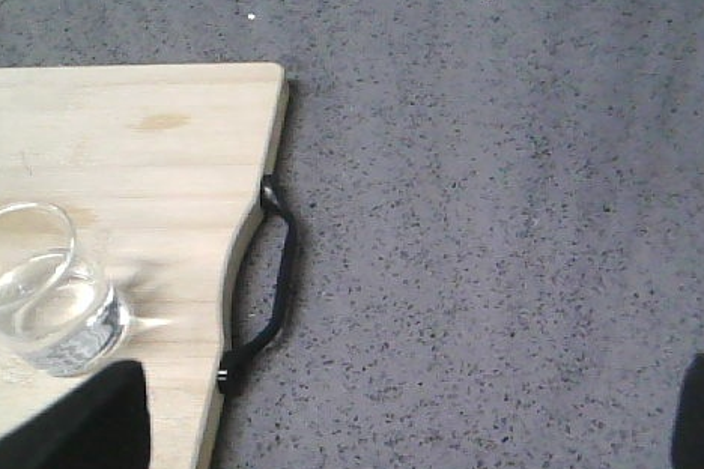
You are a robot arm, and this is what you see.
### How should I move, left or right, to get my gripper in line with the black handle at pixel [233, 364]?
left

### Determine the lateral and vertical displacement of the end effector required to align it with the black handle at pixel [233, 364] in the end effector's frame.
7.8 cm to the left / 9.8 cm down

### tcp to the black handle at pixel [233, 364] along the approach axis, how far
16.9 cm

